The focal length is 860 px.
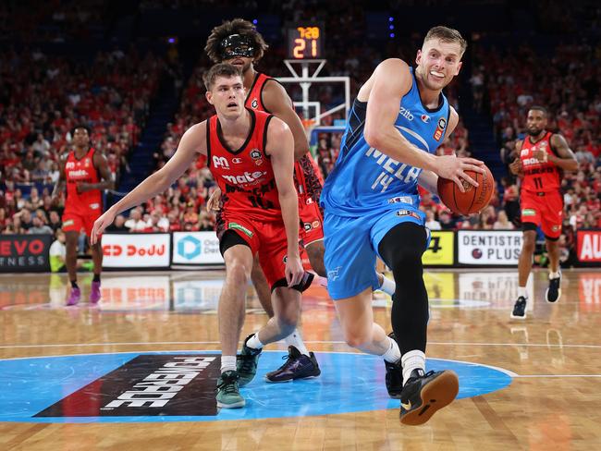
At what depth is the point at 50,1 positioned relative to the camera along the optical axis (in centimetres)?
2741

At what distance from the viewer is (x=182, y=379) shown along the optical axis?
5.35 m

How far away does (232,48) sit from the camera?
18.2ft

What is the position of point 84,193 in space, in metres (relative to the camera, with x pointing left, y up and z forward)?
(2.74, 0.40, 10.90)

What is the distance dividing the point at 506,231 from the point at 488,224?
90 centimetres

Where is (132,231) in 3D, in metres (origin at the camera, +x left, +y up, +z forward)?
(3.38, -0.12, 17.28)

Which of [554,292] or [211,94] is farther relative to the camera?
[554,292]

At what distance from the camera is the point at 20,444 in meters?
3.79

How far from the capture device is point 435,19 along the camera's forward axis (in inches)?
1032

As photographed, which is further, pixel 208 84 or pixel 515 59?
pixel 515 59

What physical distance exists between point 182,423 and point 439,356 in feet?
8.36

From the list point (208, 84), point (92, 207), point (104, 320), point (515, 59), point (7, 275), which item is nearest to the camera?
point (208, 84)

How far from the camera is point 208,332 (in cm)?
777

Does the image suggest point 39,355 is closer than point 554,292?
Yes

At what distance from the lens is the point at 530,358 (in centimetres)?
614

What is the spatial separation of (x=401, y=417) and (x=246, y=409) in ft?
4.20

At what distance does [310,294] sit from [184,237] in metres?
5.84

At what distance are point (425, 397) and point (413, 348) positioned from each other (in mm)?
305

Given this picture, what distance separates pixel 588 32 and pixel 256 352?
23.2 m

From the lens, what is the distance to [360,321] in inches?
172

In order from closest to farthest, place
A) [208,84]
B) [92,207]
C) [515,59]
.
[208,84], [92,207], [515,59]

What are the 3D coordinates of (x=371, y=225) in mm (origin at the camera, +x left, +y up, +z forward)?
(-334, 2, 4051)

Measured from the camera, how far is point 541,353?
6348 millimetres
